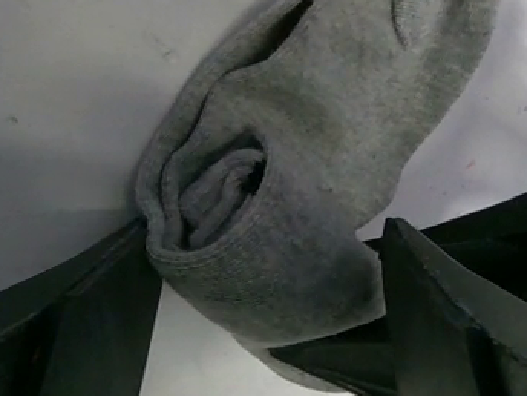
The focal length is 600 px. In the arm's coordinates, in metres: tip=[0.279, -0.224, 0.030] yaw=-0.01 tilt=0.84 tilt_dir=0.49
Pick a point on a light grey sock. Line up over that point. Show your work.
Light grey sock: at (282, 148)
Spot straight below the gripper: (271, 227)
Error right in the picture ≈ 0.010 m
Error up in the picture ≈ 0.016 m
Picture right, in the arm's axes = (cos(yaw), sin(yaw)) = (cos(-0.01), sin(-0.01)) = (1.000, -0.010)
Picture up, in the arm's axes = (-sin(yaw), cos(yaw)) = (0.010, 1.000)
Move = error right × picture right + error up × picture up = 0.010 × (1.000, -0.010) + 0.016 × (0.010, 1.000) = (0.010, 0.016) m
Target = tip + move = (0.279, -0.224) + (0.010, 0.016) = (0.289, -0.208) m
Length of the move = √(0.010² + 0.016²) = 0.019 m
Already lined up (within 0.02 m)? 0.019 < 0.02, so yes
